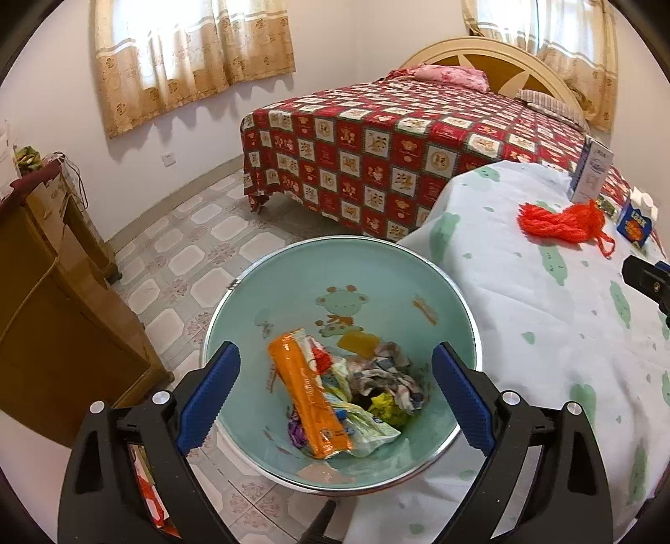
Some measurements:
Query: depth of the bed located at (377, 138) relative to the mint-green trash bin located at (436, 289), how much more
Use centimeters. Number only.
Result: 43.0
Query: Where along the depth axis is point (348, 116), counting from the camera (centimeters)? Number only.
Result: 66.1
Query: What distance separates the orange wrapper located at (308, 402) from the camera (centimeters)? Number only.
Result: 23.8
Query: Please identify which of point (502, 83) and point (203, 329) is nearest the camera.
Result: point (203, 329)
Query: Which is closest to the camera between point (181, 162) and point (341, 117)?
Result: point (341, 117)
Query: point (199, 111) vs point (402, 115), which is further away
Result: point (199, 111)
